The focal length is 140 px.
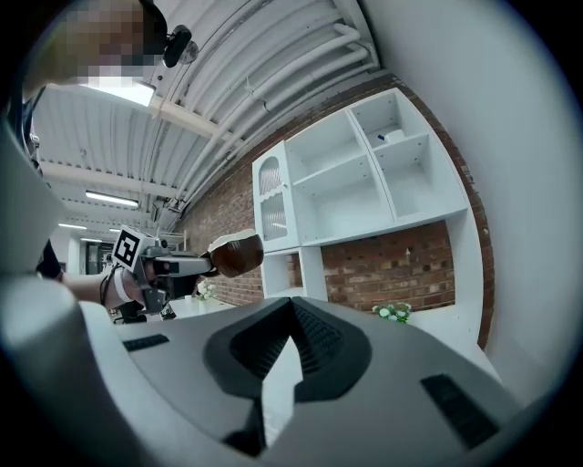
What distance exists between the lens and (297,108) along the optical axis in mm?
1151

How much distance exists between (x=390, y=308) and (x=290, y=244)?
555mm

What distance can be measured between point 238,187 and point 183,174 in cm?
169.6

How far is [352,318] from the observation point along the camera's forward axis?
0.069 meters

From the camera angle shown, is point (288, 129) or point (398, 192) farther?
point (288, 129)

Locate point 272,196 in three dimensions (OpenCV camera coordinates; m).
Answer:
(-0.111, -0.193, 0.784)

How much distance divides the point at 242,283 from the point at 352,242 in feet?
3.839

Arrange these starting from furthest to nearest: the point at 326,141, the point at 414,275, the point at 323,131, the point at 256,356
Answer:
1. the point at 326,141
2. the point at 323,131
3. the point at 414,275
4. the point at 256,356

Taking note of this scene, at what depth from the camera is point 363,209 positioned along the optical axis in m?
0.718

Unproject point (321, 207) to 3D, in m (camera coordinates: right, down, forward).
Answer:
(0.189, -0.144, 0.872)

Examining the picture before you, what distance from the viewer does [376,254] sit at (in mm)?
713

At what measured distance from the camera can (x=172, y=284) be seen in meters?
0.213

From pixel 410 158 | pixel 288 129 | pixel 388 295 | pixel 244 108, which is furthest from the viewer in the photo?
pixel 288 129

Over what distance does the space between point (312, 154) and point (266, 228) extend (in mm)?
628

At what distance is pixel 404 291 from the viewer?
1.960 ft

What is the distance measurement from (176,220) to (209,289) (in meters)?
3.347

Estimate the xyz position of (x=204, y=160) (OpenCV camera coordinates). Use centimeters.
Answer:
(-137.6, -109.7, 181.8)

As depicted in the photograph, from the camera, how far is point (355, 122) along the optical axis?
0.536 metres

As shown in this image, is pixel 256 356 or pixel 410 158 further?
pixel 410 158

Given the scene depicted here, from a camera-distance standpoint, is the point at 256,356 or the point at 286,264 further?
the point at 286,264

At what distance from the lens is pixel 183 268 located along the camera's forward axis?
0.637 ft

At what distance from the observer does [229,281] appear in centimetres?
152.6

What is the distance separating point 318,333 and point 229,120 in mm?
1682
